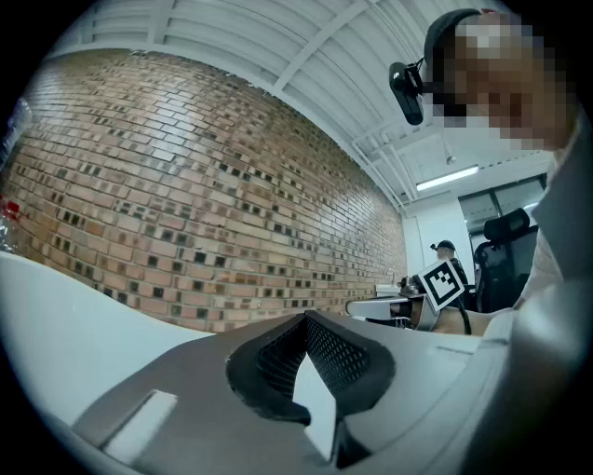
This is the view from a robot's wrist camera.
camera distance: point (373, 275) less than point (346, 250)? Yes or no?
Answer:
no
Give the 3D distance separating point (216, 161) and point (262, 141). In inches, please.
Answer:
15.9 inches
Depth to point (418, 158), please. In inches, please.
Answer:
70.2 inches
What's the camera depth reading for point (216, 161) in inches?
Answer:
26.6 inches
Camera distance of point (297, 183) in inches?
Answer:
39.7 inches
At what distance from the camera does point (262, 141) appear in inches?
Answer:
35.1 inches
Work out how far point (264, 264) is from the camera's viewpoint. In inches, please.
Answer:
29.2 inches
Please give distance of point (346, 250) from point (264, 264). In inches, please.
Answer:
30.7 inches
